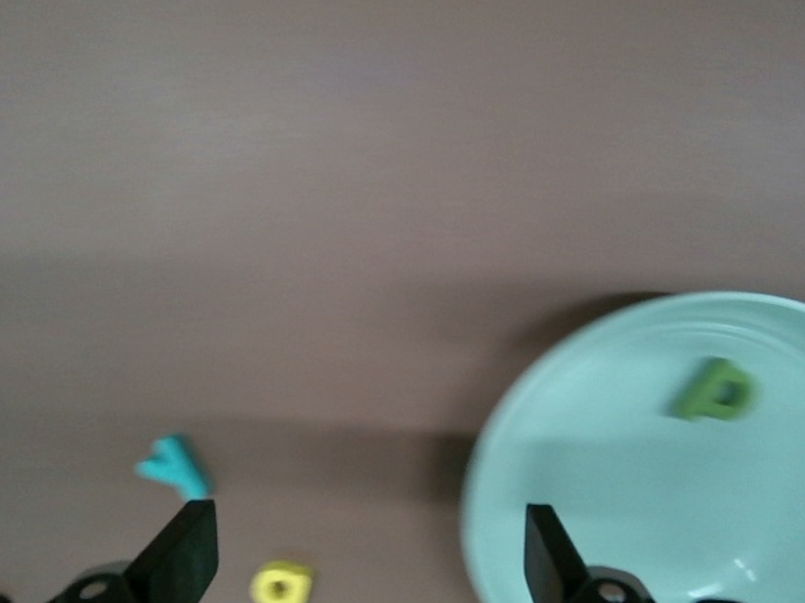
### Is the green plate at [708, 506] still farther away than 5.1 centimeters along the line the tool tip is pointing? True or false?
true

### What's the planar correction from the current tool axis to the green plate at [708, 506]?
right by 0.153 meters and down by 0.036 meters

